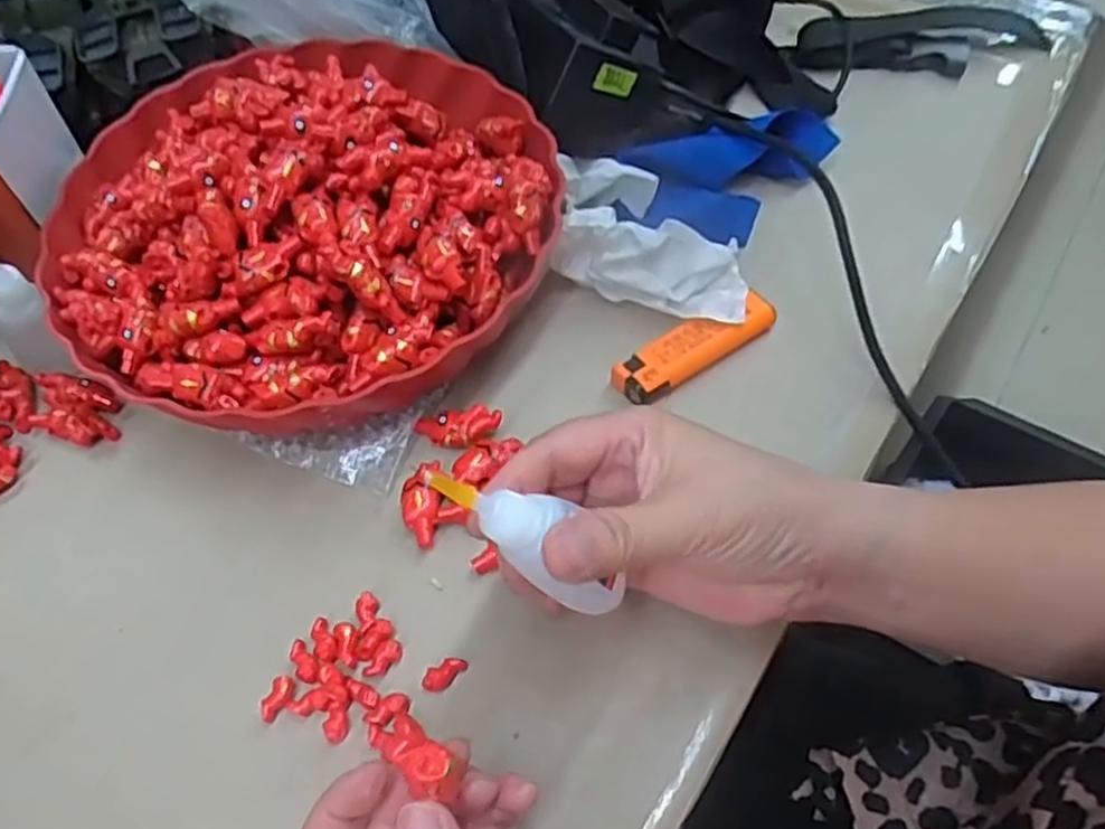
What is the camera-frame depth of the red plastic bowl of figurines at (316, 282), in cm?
39.0
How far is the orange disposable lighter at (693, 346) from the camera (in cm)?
37.6
